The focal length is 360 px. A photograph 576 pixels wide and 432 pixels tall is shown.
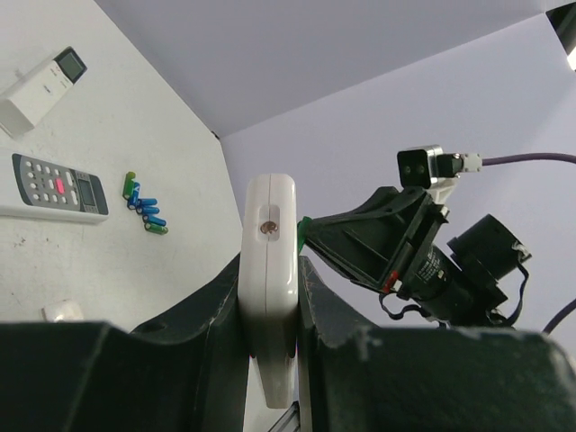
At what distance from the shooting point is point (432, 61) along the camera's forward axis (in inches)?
36.89

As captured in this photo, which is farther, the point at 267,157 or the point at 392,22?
the point at 267,157

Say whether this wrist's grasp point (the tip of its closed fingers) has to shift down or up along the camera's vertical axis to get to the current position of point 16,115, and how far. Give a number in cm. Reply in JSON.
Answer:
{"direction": "up", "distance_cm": 10.4}

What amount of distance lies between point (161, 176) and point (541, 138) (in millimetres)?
862

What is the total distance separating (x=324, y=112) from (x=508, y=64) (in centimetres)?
47.7

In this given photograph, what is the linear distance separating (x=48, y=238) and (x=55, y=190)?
0.04m

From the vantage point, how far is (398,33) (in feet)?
2.72

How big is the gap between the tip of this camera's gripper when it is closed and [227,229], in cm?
65.2

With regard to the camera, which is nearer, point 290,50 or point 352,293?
point 290,50

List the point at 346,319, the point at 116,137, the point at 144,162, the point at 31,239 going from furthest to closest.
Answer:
the point at 144,162 > the point at 116,137 > the point at 31,239 > the point at 346,319

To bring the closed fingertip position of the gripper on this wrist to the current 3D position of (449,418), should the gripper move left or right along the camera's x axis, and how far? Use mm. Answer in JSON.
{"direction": "right", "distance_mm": 18}

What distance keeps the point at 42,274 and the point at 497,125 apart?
3.157 ft

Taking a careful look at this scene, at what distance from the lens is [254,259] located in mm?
99

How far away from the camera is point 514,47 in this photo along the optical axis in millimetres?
896

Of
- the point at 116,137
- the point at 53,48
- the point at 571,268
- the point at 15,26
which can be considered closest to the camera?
the point at 15,26

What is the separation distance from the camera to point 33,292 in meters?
0.27

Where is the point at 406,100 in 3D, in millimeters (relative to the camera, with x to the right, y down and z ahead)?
(318, -316, 931)

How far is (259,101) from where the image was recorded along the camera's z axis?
3.044 feet

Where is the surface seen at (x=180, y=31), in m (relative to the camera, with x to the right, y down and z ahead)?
(-0.201, -0.360, 0.668)

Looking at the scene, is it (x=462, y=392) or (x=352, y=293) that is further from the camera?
(x=352, y=293)

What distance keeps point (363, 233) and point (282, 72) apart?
0.66 m

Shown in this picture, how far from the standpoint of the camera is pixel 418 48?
89.8cm

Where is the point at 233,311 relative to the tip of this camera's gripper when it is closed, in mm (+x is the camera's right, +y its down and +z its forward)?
(-8, 5, -64)

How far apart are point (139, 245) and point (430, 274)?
1.094 feet

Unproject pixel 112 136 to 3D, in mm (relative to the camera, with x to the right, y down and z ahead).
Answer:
(-227, -109, 459)

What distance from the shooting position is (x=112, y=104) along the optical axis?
0.49 meters

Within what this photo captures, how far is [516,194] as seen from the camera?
0.82 m
